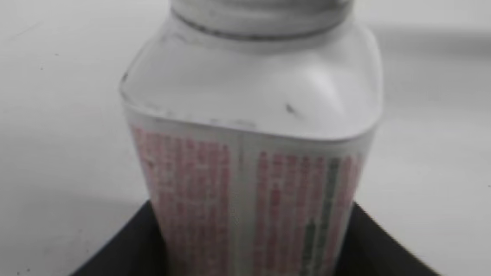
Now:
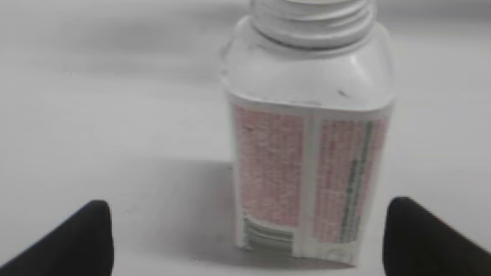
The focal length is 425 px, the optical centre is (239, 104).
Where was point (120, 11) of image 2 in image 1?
[82, 23]
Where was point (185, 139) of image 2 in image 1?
[120, 175]
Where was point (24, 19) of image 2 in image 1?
out of view
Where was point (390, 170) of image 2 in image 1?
hidden
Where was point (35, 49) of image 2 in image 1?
out of view
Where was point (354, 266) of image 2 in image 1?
out of view
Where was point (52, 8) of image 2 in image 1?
[7, 18]
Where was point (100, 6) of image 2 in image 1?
[62, 17]
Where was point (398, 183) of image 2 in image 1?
hidden
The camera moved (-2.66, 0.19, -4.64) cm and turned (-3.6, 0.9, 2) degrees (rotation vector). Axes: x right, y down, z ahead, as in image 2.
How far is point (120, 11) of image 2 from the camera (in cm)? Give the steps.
In image 1: (82, 23)
Lens distortion: small
With the camera's turn undone = (82, 23) rotated by (3.6, -0.9, -2) degrees = (69, 0)
Parallax in x = 69 − 120 = -51 px
Pixels from centre = 69 − 239 = -170 px
Depth = (focal length × move right − pixels from centre × move ahead) / parallax = (425 × (-2.66) − (-170) × (-4.64)) / (-51) = (-1130.5 − 788.8) / (-51) = -1919.3 / (-51) = 37.6 cm
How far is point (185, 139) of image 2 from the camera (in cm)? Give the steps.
In image 1: (120, 175)
Lens distortion: small
With the camera's turn undone = (120, 175) rotated by (3.6, -0.9, -2) degrees = (116, 152)
Parallax in x = 116 − 185 = -69 px
Pixels from centre = 116 − 239 = -123 px
Depth = (focal length × move right − pixels from centre × move ahead) / parallax = (425 × (-2.66) − (-123) × (-4.64)) / (-69) = (-1130.5 − 570.72) / (-69) = -1701.22 / (-69) = 24.7 cm
